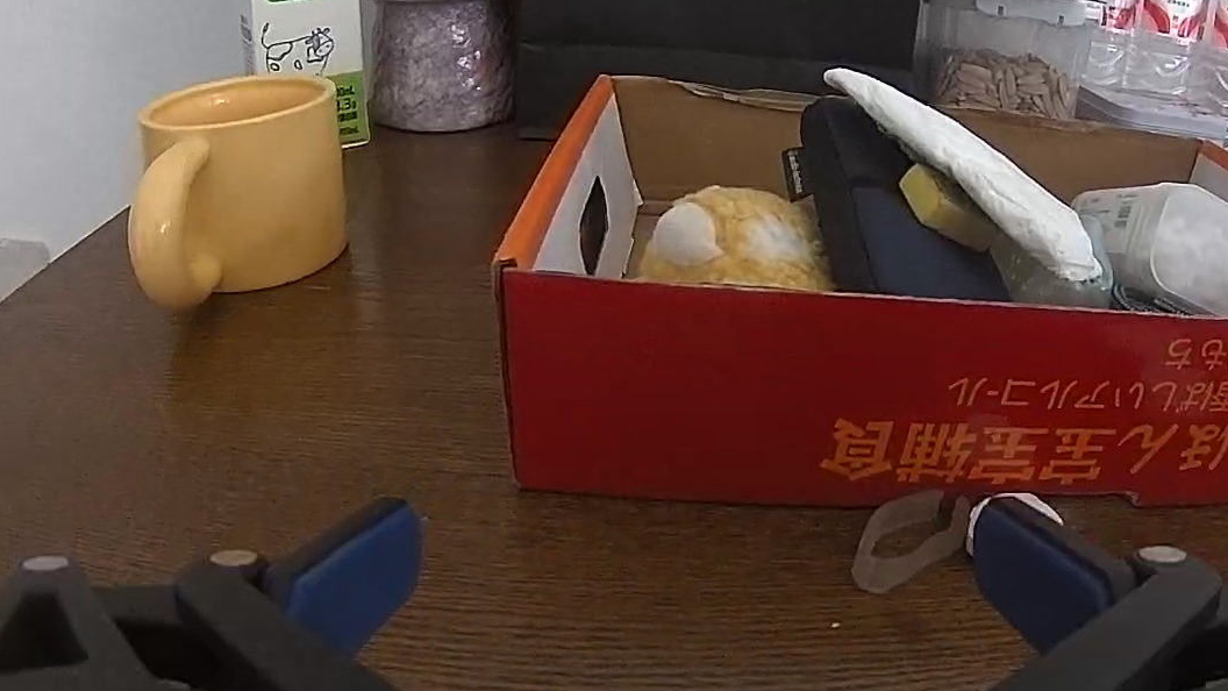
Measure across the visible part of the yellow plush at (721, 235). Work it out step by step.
True span: about 5.2 cm
Edge pixels: (652, 232), (819, 241)
Span in the image = sqrt((819 - 652)^2 + (241 - 232)^2) = 167 px
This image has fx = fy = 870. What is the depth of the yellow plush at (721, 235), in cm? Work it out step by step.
Depth = focal length * true span / span in the image = 870 * 5.2 / 167 = 27.1 cm
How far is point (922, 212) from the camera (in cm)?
26.6
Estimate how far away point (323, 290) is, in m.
0.353
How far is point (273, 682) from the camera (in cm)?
6.7
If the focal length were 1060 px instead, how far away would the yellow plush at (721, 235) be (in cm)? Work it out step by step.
Depth = focal length * true span / span in the image = 1060 * 5.2 / 167 = 33.0 cm
